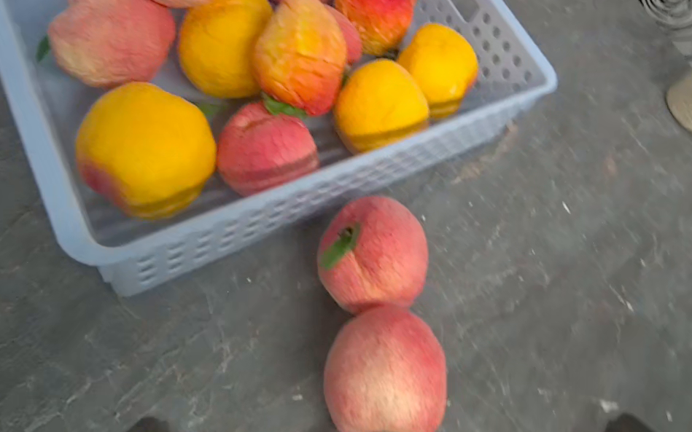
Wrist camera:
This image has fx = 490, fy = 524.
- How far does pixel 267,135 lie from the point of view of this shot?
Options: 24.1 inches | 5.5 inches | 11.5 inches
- 11.5 inches
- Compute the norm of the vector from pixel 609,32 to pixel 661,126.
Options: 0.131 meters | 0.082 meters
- 0.131 meters
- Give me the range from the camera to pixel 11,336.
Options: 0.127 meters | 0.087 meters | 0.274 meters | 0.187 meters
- 0.274 meters
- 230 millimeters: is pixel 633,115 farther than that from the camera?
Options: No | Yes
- Yes
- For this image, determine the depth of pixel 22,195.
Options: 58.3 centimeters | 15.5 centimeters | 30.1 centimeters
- 30.1 centimeters
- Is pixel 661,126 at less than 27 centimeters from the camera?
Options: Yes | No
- No
